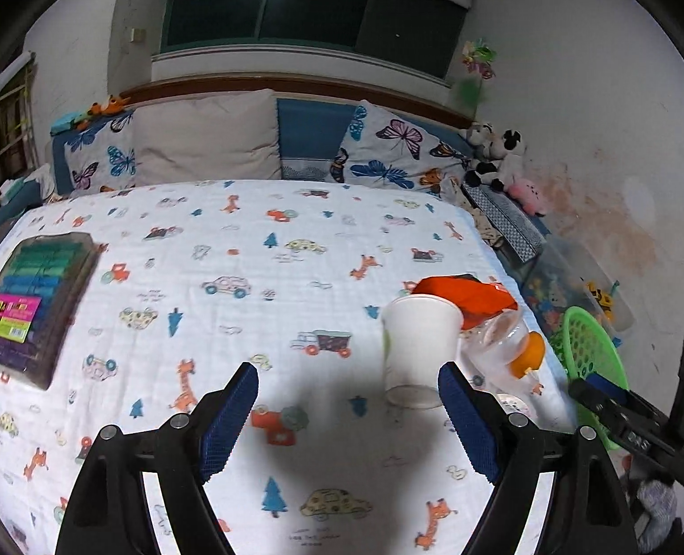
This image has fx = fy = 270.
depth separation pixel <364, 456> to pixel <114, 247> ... 98 mm.
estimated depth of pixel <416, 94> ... 1589 mm.
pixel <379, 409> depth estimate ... 214 mm.
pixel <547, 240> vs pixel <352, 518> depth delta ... 597 mm.
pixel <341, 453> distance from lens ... 181 mm.
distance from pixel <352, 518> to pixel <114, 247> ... 413 mm.
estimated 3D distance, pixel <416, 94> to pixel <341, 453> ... 2092 mm.
